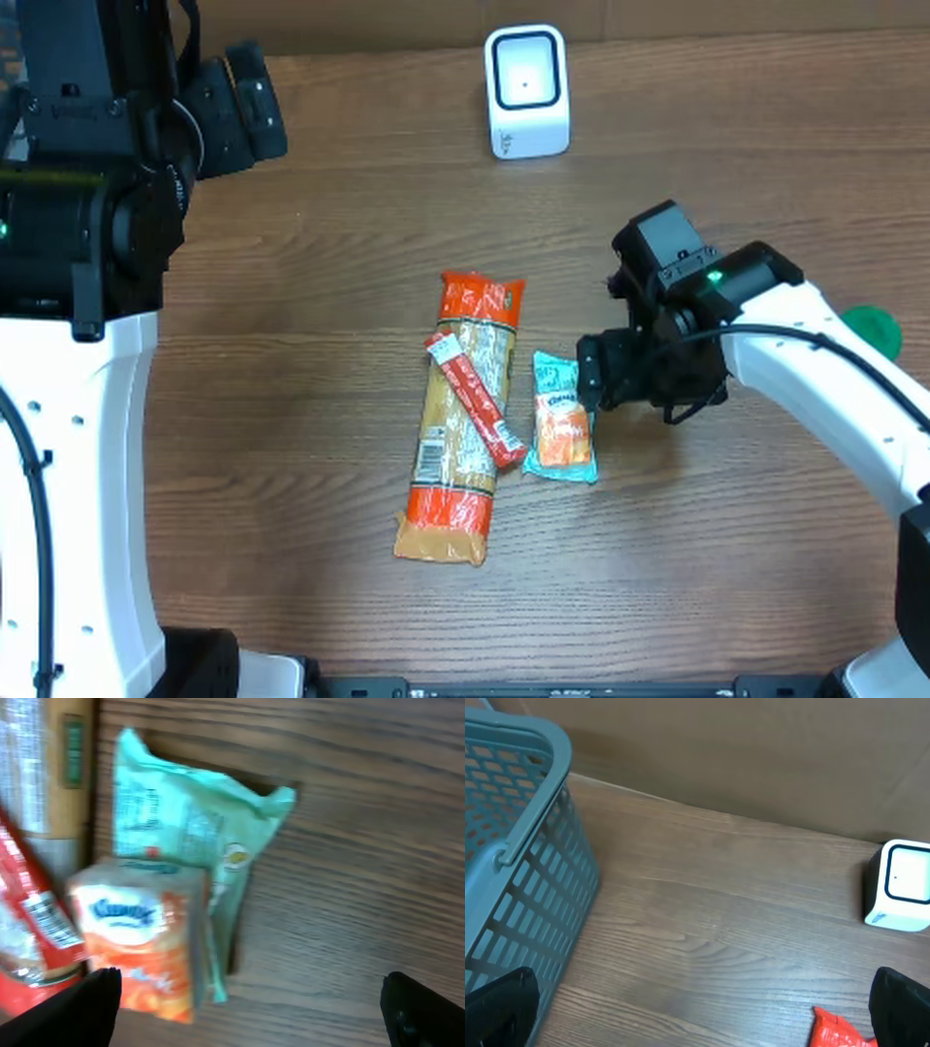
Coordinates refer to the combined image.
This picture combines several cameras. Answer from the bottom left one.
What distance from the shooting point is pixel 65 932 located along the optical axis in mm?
169

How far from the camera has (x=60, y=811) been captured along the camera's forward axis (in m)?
0.16

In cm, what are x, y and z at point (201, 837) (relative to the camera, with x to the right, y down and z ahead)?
(-1.3, -1.4, 13.2)

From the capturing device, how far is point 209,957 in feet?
0.50

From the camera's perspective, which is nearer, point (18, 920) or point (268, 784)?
point (268, 784)

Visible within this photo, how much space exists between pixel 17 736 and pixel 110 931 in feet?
0.31

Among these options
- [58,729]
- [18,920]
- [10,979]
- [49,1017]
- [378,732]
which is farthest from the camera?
[10,979]

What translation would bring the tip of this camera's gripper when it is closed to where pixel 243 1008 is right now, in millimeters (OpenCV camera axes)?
(2, 51, 103)

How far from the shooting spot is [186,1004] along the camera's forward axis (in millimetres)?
145

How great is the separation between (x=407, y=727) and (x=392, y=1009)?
0.10 meters

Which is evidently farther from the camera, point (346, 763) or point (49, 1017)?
point (346, 763)

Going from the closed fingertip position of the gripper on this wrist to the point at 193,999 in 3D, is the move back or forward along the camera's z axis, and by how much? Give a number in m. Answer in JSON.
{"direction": "forward", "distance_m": 0.052}

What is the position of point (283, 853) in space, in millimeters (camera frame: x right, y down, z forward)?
(25, -9, 153)

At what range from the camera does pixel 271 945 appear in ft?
0.57

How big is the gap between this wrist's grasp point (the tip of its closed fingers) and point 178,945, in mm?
42

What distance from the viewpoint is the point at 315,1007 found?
18.0cm

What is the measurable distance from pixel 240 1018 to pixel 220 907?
9.6 centimetres

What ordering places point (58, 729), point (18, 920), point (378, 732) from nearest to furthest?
1. point (378, 732)
2. point (58, 729)
3. point (18, 920)

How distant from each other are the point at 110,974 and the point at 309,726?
0.391 feet

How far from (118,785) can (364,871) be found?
11.8cm

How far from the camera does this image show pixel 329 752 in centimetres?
13.1

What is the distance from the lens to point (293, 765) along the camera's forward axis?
0.14m

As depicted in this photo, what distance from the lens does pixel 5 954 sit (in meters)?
0.20

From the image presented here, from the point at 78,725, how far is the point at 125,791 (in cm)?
4.2

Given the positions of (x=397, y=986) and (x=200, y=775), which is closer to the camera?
(x=397, y=986)

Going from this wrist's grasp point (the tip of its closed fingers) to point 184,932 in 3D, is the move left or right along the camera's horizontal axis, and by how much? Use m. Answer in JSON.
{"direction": "left", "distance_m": 0.024}

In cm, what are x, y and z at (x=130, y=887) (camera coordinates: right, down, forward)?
(-3.8, 0.6, 12.3)
